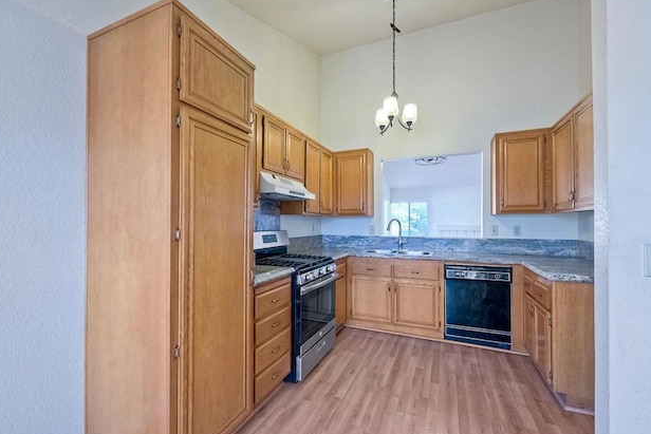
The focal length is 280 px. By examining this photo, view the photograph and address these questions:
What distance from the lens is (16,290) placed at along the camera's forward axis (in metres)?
1.24

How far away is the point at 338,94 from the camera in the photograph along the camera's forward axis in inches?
165

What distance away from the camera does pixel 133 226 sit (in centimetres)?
133

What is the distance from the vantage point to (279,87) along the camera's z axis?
11.2 feet

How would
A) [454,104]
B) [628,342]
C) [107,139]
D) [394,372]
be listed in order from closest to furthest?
[628,342]
[107,139]
[394,372]
[454,104]

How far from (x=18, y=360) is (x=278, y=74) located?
3304 mm

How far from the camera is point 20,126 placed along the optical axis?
1.25 meters

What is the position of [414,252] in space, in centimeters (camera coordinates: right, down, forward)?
(112, 45, 357)

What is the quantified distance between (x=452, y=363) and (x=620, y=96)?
7.81ft

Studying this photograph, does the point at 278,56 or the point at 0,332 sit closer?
the point at 0,332

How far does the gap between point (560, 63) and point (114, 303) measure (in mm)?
4542

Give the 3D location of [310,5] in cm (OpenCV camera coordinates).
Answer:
(-17, -228, 307)

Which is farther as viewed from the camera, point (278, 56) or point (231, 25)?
point (278, 56)

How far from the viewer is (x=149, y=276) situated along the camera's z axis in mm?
1291

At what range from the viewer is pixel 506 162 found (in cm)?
306

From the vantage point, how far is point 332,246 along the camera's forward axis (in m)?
4.11

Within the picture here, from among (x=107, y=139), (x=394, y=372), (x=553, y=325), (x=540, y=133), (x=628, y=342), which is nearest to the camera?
(x=628, y=342)

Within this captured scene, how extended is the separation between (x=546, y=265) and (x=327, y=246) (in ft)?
8.24

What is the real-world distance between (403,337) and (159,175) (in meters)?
2.95

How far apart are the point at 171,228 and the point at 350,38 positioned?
3672 millimetres

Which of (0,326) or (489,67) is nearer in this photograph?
(0,326)

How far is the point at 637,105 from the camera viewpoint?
103 cm

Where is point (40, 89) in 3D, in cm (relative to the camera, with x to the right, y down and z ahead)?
(-134, -60, 132)
